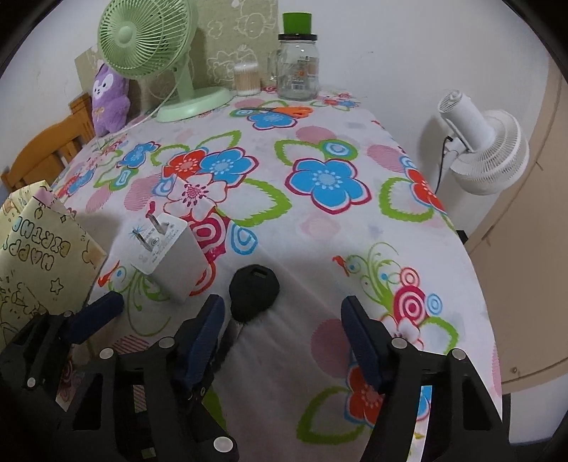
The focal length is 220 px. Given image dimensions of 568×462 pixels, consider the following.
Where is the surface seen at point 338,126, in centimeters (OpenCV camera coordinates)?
(8.3, -17.2, 28.1)

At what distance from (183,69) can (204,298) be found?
1.450 ft

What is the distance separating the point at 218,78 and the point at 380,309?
0.58 m

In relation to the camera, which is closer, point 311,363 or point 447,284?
point 311,363

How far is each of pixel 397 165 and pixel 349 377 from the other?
9.08 inches

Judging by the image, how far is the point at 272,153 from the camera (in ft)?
0.77

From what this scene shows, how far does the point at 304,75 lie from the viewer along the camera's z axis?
12.35 inches

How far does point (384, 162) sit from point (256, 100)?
11.49 inches

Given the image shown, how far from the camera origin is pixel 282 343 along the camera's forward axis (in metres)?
0.12

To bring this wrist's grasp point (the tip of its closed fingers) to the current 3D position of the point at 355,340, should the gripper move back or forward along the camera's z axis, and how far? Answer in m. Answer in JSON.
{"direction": "back", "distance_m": 0.040}

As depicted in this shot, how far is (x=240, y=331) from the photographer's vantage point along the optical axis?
0.12 metres

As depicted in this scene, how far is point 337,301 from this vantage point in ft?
0.44

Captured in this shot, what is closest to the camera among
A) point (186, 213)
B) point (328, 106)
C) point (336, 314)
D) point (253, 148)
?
point (336, 314)

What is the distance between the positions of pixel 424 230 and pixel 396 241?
36 millimetres

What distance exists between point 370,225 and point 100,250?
239 mm

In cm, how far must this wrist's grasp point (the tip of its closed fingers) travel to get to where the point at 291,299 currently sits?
0.8

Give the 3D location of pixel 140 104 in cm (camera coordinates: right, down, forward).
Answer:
(-39.8, -39.0, 42.4)

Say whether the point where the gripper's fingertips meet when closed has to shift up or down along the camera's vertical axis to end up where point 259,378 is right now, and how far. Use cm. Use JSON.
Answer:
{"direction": "down", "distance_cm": 4.0}

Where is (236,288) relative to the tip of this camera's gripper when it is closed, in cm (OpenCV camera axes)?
(-3.0, -0.8, 0.7)

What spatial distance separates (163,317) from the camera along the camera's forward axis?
0.13 m

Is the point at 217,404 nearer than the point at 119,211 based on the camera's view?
Yes

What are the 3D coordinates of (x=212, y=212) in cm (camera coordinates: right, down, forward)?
(-6.0, -2.7, 18.2)

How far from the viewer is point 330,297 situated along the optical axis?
135mm

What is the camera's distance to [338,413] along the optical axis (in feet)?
0.30

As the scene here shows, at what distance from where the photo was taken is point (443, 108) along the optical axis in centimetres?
35.0

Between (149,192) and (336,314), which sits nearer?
(336,314)

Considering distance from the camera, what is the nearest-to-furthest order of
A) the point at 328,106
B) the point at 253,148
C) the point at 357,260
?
the point at 357,260, the point at 253,148, the point at 328,106
